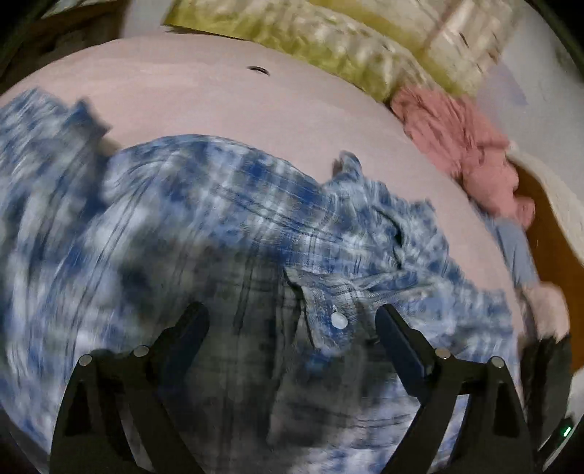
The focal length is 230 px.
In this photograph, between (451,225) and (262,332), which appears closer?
(262,332)

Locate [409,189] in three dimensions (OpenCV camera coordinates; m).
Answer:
(0.219, -0.101, 0.366)

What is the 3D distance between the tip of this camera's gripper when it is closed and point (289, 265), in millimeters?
29

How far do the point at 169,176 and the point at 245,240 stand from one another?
2.68 inches

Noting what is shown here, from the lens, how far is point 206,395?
3.34 inches

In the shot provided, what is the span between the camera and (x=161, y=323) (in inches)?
3.67

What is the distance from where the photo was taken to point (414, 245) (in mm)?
258

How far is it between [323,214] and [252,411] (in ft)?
0.513

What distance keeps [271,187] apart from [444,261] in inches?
9.47

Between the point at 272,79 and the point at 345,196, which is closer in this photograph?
the point at 345,196

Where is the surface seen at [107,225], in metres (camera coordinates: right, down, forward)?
(-0.099, -0.010, 0.090)

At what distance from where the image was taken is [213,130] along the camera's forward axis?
220mm

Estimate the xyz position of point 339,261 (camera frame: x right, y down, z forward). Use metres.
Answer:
(0.040, 0.014, 0.181)

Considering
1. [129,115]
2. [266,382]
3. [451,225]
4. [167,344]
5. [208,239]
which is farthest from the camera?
[451,225]

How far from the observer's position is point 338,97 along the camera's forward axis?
0.552 m

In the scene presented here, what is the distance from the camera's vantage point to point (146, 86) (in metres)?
0.226

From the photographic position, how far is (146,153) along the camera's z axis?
0.467 feet

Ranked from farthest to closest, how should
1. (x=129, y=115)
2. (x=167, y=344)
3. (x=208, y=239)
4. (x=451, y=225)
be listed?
(x=451, y=225), (x=129, y=115), (x=208, y=239), (x=167, y=344)

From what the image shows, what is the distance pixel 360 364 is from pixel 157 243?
0.133m

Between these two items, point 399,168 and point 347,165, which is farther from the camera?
point 399,168

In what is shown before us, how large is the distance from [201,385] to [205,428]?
0.023 metres

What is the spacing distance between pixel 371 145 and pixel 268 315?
1.364 feet

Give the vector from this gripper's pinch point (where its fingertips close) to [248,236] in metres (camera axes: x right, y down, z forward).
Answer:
(-0.029, -0.040, 0.022)

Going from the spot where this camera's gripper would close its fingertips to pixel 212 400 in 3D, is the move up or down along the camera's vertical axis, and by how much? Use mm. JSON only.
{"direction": "down", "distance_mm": 41}

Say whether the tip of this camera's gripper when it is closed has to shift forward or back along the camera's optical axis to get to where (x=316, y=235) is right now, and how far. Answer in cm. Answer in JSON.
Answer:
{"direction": "forward", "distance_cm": 5.5}

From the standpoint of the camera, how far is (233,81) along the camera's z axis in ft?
1.095

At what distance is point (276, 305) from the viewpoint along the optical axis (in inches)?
5.02
